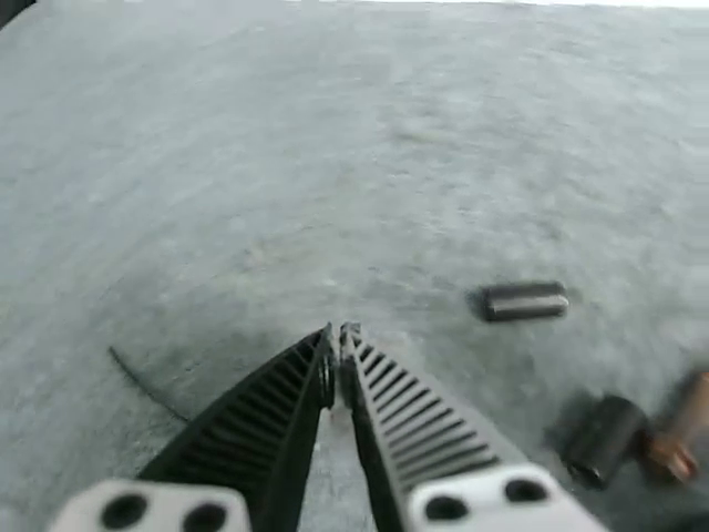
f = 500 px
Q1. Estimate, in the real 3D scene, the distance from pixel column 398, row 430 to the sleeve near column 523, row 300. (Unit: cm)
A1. 14.4 centimeters

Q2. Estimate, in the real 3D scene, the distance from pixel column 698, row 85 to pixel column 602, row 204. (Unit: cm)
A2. 12.9 centimeters

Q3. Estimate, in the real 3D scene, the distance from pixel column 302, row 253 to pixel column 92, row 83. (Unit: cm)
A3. 22.5 centimeters

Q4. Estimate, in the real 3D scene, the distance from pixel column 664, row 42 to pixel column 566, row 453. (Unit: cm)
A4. 30.4 centimeters

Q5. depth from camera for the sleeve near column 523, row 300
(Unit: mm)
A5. 221 millimeters

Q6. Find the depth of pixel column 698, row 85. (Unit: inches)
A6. 12.4 inches

